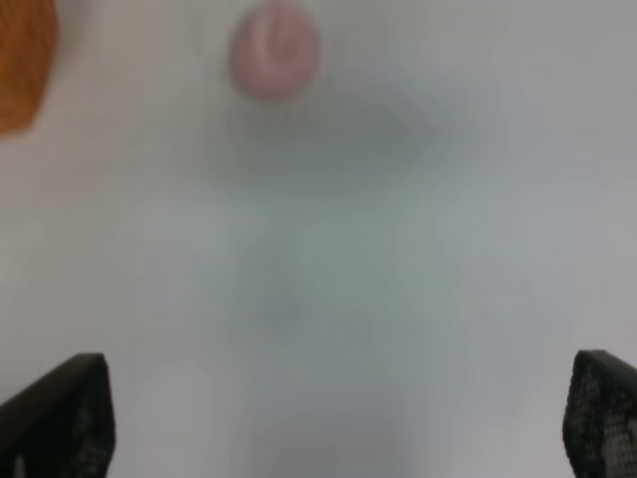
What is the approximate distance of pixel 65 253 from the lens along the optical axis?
14.29 inches

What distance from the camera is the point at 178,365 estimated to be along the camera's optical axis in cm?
34.1

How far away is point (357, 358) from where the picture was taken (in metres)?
0.34

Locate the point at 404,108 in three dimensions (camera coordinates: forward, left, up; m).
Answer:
(0.398, -0.055, 0.086)

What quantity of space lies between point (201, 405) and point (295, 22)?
0.25m

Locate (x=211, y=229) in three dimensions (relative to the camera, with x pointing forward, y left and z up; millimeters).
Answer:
(369, 66, 6)

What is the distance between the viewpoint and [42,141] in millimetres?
390

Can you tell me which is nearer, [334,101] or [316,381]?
[316,381]

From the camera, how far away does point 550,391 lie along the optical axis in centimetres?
33.4

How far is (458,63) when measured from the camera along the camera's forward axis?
40.9cm

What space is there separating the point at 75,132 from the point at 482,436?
30.7 centimetres

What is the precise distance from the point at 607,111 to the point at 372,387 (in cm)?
23.3

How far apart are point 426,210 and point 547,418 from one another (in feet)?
0.44

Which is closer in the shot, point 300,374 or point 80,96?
point 300,374

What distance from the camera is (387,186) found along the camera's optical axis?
37.7 centimetres

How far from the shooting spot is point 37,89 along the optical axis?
15.37 inches

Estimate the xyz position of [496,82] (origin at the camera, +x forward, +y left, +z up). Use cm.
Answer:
(40.3, -11.6, 10.4)

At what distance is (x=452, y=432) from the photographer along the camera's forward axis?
0.33 m

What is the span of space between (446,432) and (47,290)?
240 millimetres

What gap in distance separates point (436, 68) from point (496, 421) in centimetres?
22.8
